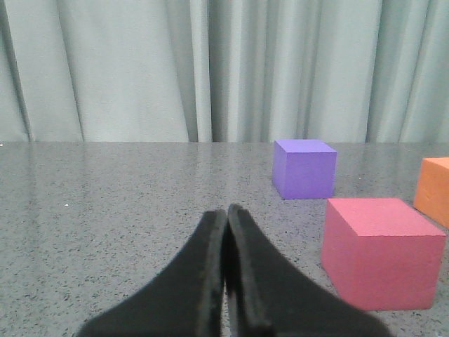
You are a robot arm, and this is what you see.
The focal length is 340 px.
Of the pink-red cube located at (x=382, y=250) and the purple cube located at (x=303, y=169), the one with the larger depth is the purple cube.
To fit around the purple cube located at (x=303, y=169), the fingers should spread 8.1 centimetres.
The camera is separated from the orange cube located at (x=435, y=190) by 37.0 centimetres.
